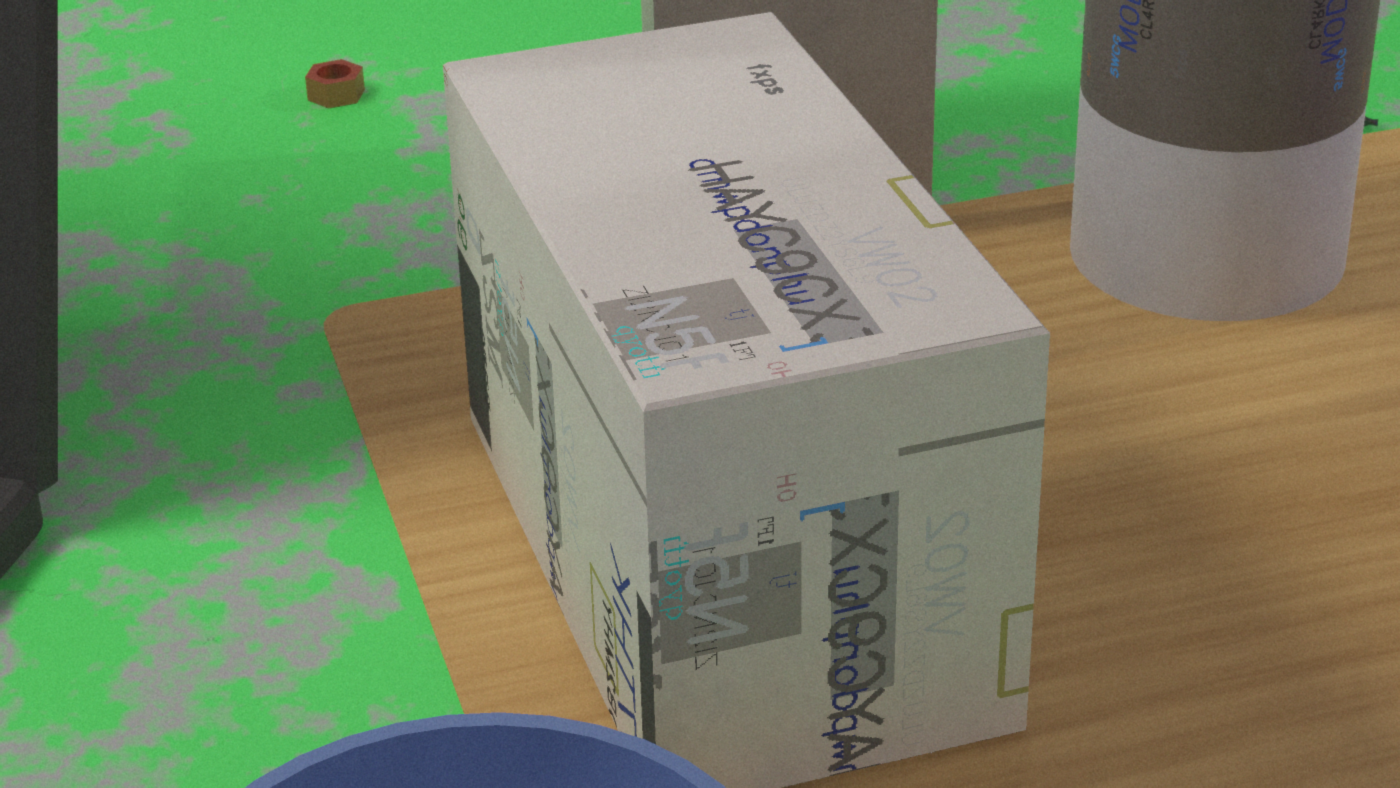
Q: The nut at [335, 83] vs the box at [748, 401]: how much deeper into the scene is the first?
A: Approximately 25.8 cm.
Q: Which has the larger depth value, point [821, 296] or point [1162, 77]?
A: Point [1162, 77].
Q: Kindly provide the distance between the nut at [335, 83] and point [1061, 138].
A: Approximately 17.8 cm.
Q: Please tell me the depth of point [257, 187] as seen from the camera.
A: Approximately 61.3 cm.
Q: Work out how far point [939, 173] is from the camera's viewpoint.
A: Approximately 61.2 cm.
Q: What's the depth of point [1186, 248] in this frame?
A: Approximately 54.5 cm.
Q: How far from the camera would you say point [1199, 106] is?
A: Approximately 52.7 cm.
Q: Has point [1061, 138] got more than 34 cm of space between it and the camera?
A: Yes.
